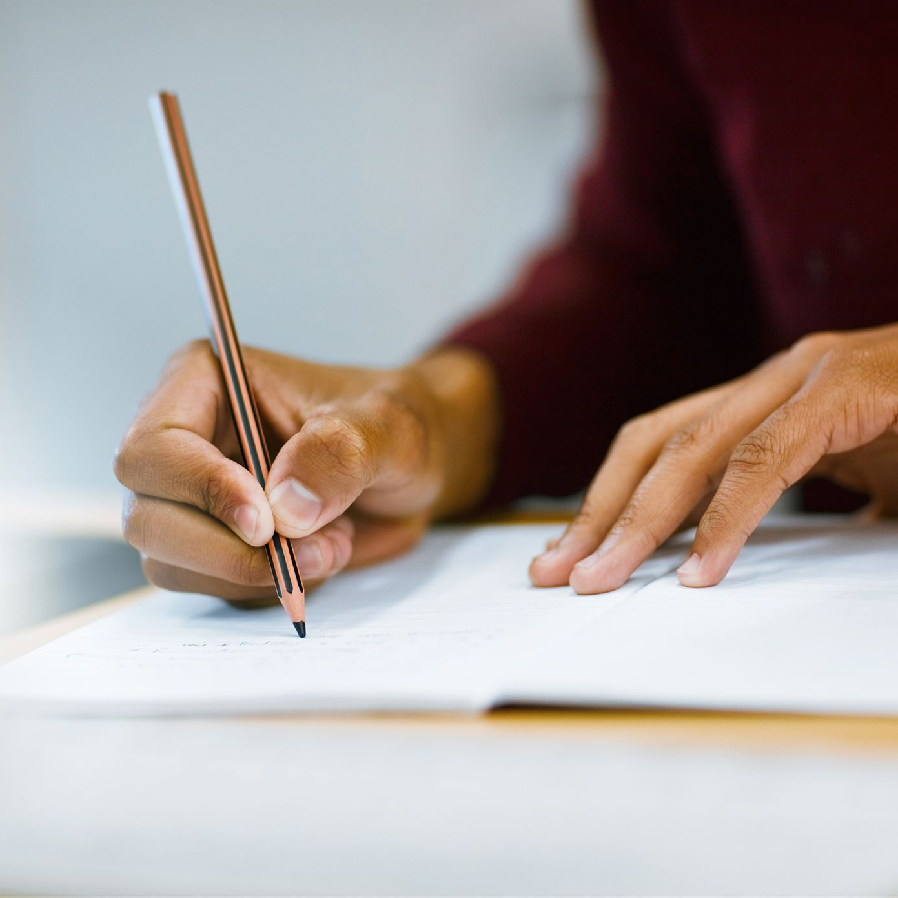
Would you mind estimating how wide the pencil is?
0.6 cm
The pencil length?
16.5 cm
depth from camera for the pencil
42.4 cm
